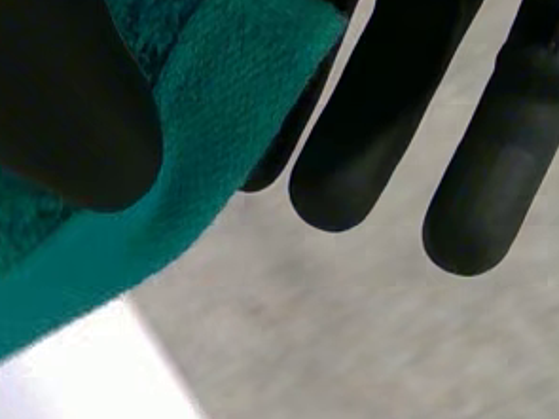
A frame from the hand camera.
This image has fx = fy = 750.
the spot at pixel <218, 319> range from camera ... 0.710 metres
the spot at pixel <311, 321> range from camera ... 0.689 metres
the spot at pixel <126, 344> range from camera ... 0.679 metres
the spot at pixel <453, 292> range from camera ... 0.656 metres
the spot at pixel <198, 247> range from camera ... 0.701 metres
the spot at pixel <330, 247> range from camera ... 0.674 metres
